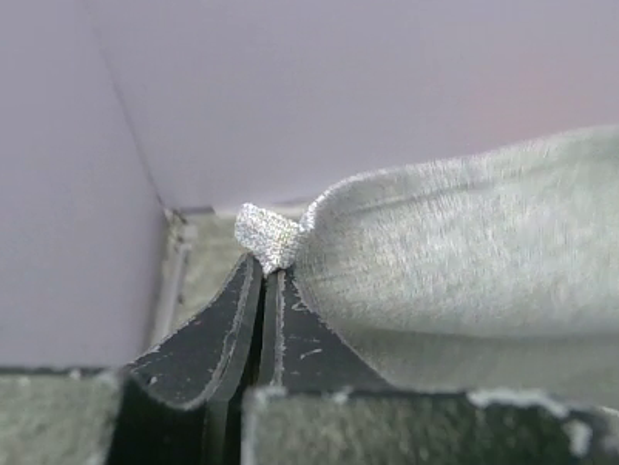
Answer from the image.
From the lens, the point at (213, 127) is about 69.4 centimeters away.
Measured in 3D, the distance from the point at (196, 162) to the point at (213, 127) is 6.7 centimeters.
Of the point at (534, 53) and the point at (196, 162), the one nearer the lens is the point at (534, 53).
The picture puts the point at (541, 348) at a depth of 23.7 centimeters.
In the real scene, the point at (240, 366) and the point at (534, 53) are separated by 60.1 centimeters, point to point.
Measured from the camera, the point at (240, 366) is 8.3 centimeters away.
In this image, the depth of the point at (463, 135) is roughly 69.2 centimeters.
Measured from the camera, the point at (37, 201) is 47.0 centimeters away.
